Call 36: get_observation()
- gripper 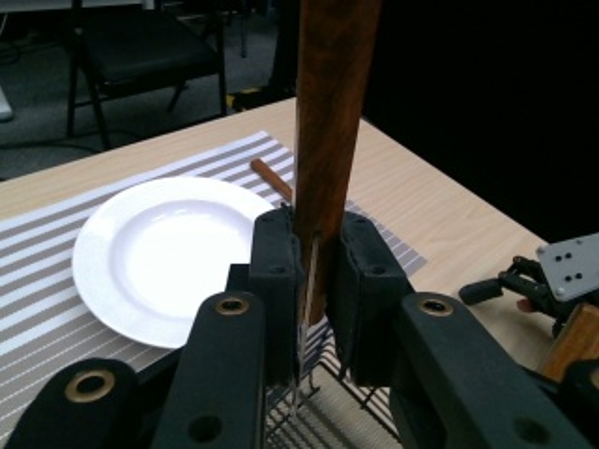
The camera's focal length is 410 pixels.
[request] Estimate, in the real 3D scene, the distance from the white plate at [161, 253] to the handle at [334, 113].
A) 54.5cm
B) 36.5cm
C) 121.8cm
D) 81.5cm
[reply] B)
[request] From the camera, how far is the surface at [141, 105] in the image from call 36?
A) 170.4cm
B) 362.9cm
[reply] A)
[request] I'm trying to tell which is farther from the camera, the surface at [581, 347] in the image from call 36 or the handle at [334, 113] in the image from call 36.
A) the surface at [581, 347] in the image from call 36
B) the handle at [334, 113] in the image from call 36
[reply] A)
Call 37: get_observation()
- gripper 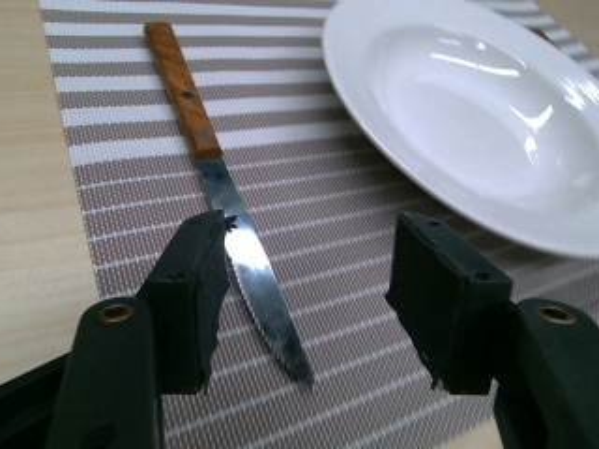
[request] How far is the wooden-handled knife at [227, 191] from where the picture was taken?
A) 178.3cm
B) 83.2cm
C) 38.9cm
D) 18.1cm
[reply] D)
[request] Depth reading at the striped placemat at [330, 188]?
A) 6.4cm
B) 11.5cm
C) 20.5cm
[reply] C)
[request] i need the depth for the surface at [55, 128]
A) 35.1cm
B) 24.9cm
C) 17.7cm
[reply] C)
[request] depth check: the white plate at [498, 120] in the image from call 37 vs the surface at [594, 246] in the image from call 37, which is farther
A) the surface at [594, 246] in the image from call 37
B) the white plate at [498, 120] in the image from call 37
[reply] B)
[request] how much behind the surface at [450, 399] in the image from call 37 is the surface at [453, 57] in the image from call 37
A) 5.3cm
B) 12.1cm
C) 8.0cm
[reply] B)
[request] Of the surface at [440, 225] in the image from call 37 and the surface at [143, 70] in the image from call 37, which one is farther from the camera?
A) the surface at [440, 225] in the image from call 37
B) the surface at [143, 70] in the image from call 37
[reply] B)
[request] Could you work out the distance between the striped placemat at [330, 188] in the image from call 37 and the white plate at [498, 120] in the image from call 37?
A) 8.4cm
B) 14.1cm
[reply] B)
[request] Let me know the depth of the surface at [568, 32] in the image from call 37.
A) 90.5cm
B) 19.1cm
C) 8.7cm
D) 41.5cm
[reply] D)
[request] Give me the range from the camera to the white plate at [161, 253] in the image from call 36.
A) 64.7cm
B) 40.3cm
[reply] B)
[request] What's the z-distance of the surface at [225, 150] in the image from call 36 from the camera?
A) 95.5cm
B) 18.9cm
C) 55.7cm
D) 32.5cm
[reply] C)
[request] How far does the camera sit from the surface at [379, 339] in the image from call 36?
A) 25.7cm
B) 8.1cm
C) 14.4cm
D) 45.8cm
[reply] B)
